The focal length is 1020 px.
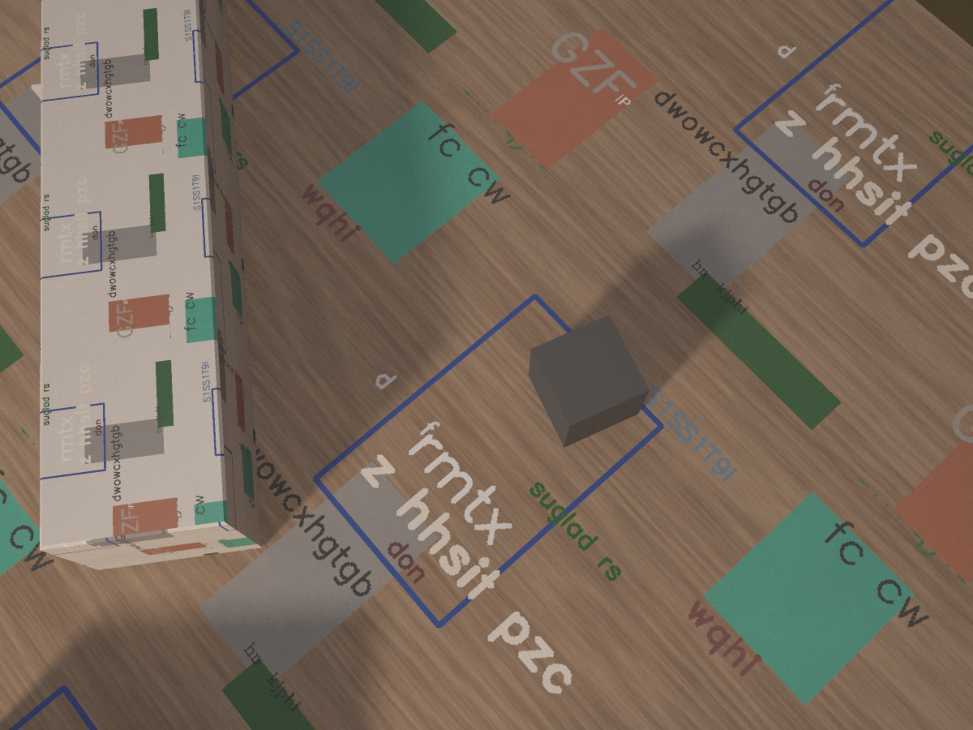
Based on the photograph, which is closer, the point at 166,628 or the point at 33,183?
the point at 166,628

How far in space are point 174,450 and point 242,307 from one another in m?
0.064

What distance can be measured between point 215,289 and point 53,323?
44mm

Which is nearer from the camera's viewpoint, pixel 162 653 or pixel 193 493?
pixel 193 493

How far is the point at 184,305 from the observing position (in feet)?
0.915

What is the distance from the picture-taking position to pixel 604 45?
35.3 centimetres

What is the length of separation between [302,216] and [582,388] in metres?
0.113

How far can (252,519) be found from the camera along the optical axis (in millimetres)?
290

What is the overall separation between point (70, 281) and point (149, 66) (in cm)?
7.1

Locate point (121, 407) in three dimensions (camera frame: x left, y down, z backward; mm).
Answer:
(97, 11, -270)

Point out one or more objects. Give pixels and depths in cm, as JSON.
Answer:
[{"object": "cube", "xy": [587, 380], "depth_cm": 28.8}]

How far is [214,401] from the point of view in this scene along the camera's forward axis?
0.270 metres

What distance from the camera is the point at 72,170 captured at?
0.959 ft

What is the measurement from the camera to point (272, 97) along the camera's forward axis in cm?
34.8

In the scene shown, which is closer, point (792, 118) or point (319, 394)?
point (319, 394)

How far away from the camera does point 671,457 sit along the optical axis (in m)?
0.307

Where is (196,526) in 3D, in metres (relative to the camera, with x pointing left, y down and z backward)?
(0.074, 0.041, -0.260)

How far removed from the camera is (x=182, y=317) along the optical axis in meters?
0.278
